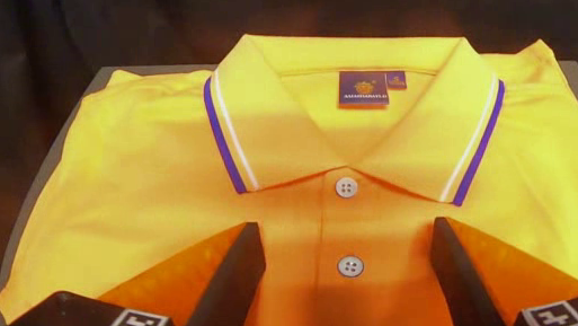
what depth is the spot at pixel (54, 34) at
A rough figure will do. About 60 cm
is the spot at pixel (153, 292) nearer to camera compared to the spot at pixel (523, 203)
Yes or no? Yes
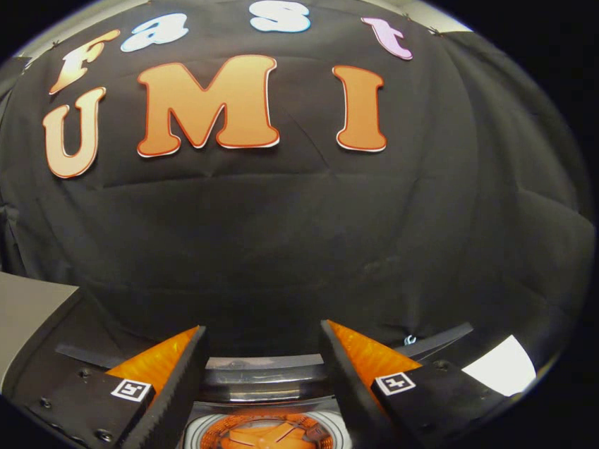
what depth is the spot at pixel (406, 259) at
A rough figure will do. About 72 cm
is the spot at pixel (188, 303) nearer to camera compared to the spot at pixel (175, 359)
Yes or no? No
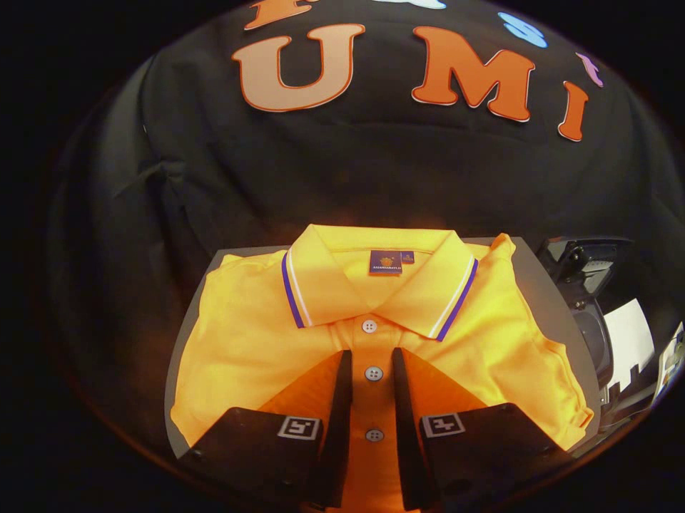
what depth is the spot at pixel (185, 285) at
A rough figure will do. About 63 cm
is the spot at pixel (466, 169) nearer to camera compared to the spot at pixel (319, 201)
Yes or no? Yes
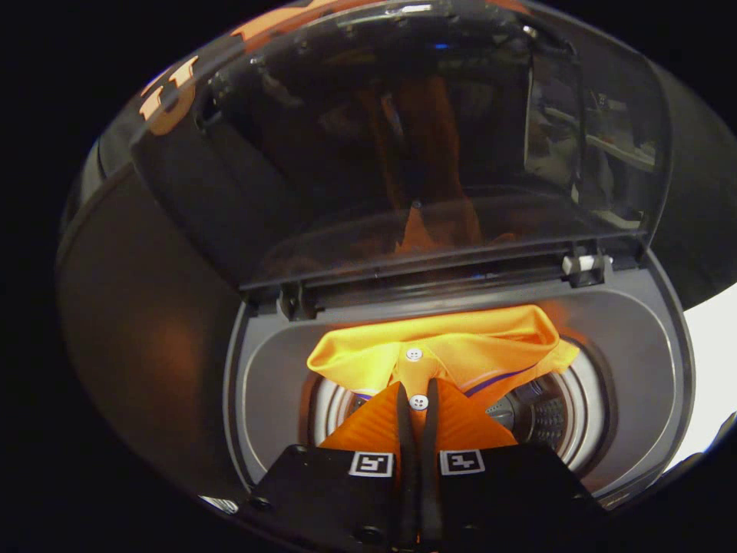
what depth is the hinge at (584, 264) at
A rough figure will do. About 11 cm
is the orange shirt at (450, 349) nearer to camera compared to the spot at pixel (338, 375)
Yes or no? Yes
